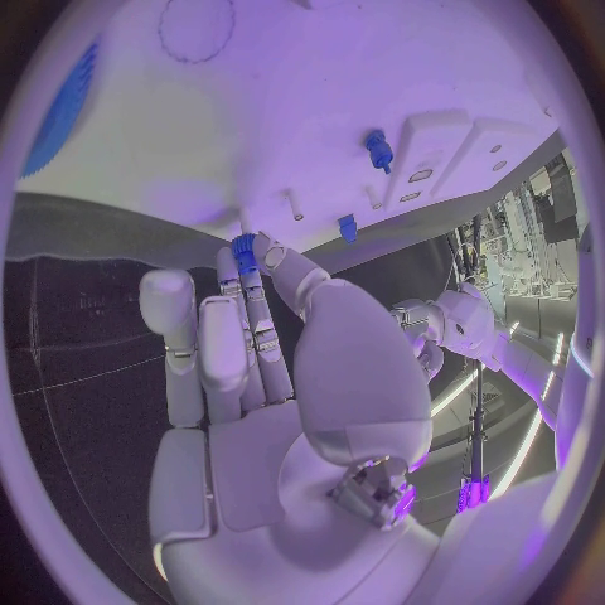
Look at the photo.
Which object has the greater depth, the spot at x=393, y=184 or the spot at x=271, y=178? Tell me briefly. I think the spot at x=393, y=184.
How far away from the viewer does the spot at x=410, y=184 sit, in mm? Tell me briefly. 127 mm from the camera.
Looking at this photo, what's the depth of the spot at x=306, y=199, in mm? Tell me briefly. Estimated at 141 mm.
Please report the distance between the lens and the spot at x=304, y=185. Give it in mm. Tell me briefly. Somewhere near 121 mm.
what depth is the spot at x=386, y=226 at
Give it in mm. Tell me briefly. The spot at x=386, y=226 sits about 262 mm away.
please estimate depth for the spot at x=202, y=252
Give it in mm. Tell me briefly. Close to 169 mm.
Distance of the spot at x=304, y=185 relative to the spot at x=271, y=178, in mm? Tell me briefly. They're about 30 mm apart.
